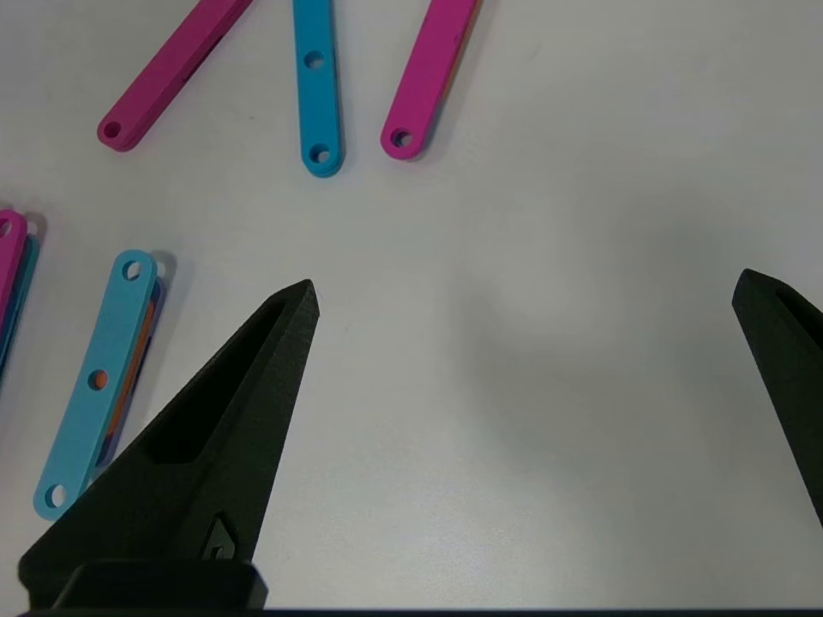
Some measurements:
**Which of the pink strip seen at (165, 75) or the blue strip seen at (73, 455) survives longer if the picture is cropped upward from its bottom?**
the pink strip

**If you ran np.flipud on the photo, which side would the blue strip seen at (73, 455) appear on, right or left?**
left

